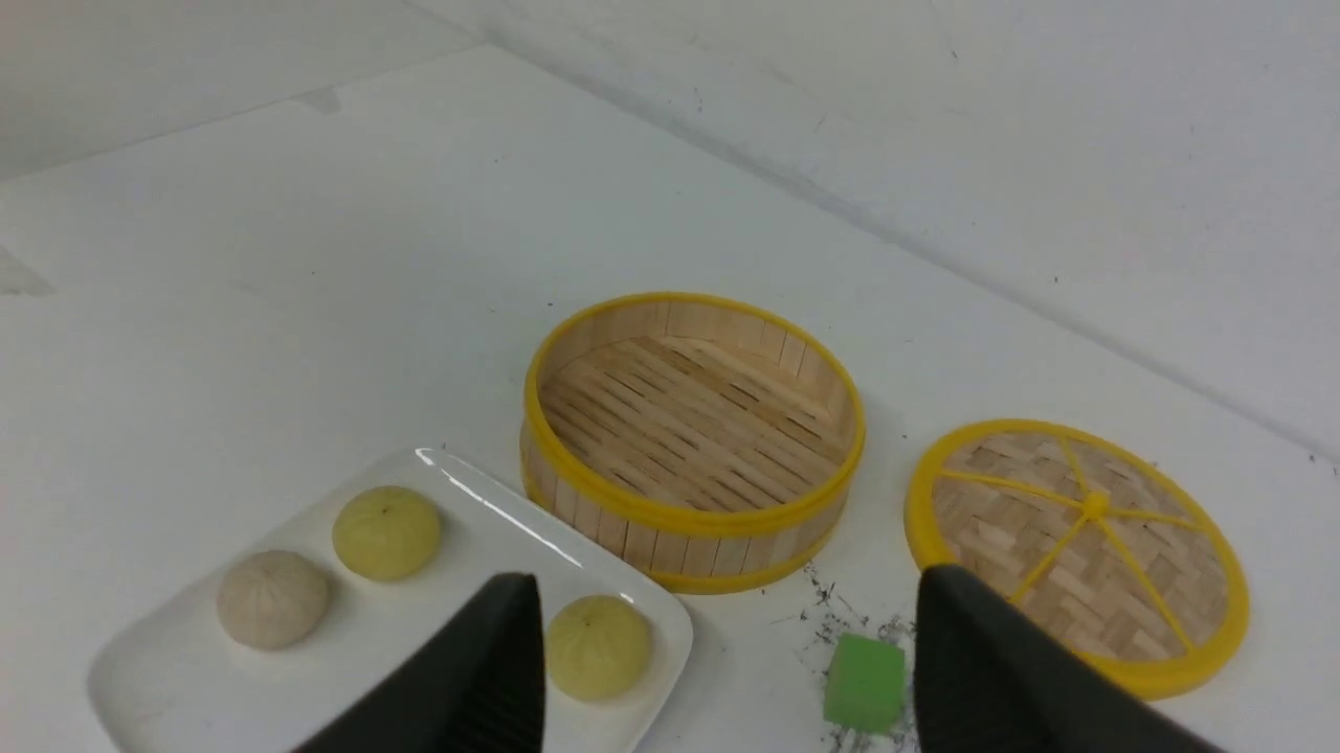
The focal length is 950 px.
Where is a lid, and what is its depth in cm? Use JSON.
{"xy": [1078, 554], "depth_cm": 59.2}
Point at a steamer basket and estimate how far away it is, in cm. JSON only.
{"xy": [671, 545], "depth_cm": 54.6}
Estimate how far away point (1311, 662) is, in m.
0.594
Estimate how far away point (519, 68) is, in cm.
112.3
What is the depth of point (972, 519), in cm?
61.6
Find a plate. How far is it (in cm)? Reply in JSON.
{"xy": [146, 669], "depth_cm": 48.1}
